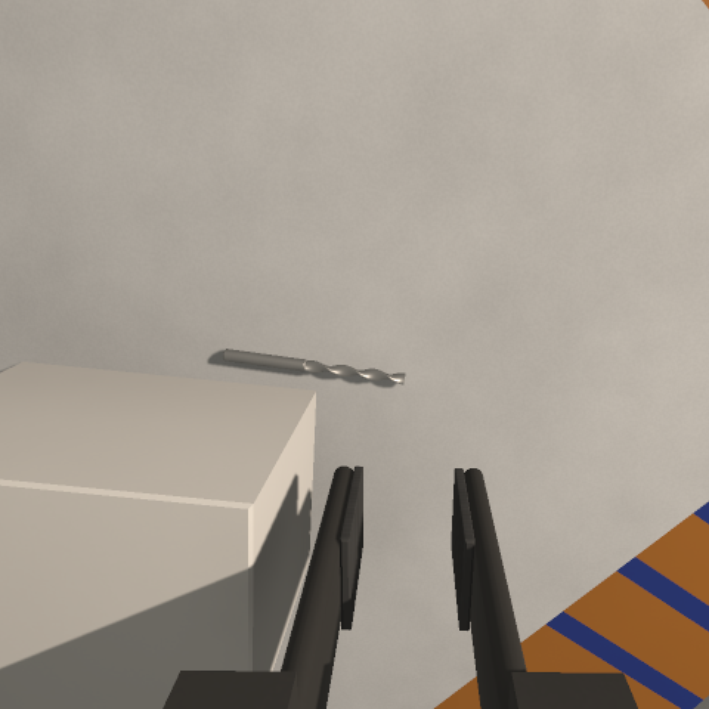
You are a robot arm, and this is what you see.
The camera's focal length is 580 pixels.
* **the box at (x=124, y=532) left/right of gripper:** left
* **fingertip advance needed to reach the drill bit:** 2.9 cm
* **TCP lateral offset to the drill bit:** left by 2.8 cm
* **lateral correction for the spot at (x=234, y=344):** left
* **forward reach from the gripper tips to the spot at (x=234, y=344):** 3.2 cm
